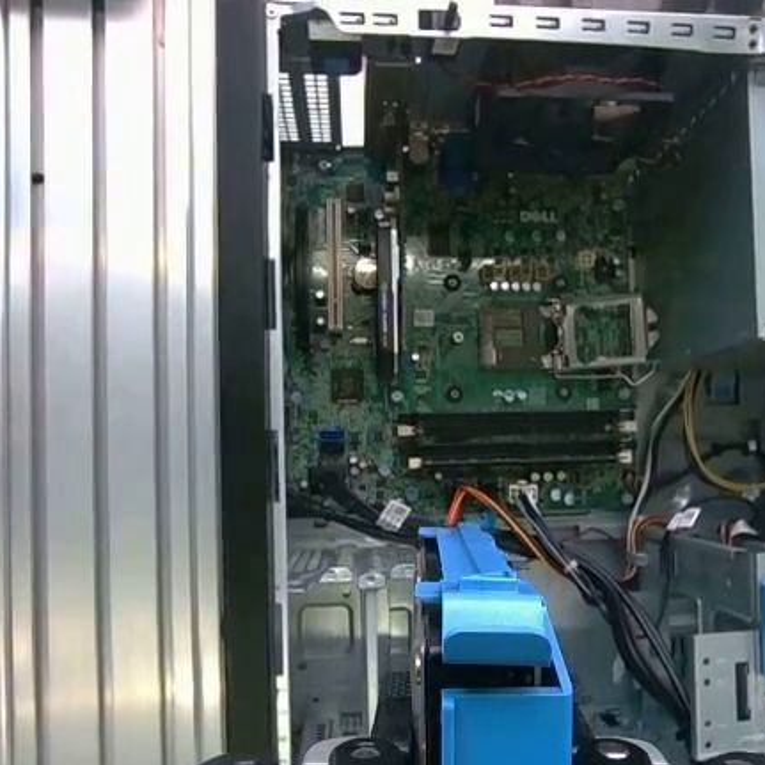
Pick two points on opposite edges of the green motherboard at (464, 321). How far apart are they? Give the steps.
Actual span ≈ 19.5 cm
Edge pixels: (464, 192), (464, 480)
Span in the image = 480 − 192 = 288 px
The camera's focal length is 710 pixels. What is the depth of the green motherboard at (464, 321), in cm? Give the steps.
Depth = focal length × actual span ÷ span in the image = 710 × 19.5 ÷ 288 = 48.1 cm
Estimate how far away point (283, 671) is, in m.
0.31
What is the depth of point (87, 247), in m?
0.47
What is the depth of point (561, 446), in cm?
47.1
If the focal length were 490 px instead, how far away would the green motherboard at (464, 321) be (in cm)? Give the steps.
Depth = focal length × actual span ÷ span in the image = 490 × 19.5 ÷ 288 = 33.2 cm
